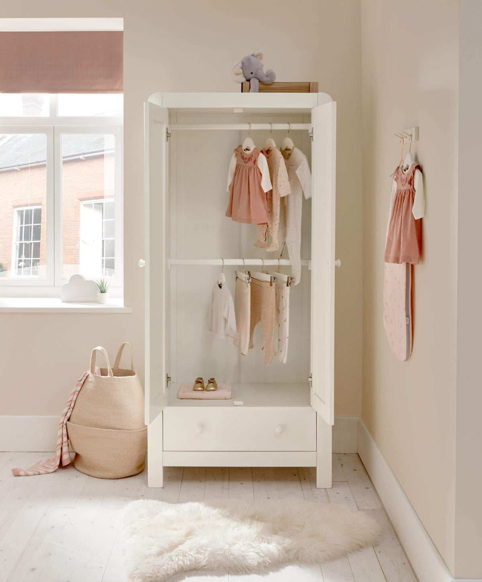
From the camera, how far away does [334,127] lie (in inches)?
89.2

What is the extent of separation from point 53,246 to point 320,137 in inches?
69.4

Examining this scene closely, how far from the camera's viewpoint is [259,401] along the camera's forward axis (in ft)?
8.47

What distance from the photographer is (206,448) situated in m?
2.49

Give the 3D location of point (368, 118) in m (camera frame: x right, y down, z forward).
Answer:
(0.66, -0.89, 2.71)

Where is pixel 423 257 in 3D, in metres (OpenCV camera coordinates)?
(0.62, -0.11, 1.80)

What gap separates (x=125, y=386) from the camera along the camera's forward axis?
2639mm

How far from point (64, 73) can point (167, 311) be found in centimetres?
154

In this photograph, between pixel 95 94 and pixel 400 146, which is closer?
pixel 400 146

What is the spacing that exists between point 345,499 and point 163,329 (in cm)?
114

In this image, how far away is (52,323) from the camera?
2.95 metres

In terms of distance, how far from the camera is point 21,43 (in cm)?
301

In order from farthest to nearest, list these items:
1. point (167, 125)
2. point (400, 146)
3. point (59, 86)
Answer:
point (59, 86)
point (167, 125)
point (400, 146)

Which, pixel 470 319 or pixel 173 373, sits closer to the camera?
pixel 470 319

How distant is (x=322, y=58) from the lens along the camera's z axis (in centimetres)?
285

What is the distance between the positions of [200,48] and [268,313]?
1.49 metres

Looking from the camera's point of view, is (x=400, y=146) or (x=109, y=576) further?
(x=400, y=146)

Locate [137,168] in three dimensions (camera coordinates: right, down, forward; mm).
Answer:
(-566, -675, 2883)

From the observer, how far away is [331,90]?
112 inches

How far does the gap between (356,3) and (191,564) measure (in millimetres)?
2811

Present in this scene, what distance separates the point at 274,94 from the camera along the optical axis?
241 cm

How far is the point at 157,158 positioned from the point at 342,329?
1373 millimetres

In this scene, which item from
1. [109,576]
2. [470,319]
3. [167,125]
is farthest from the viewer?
[167,125]
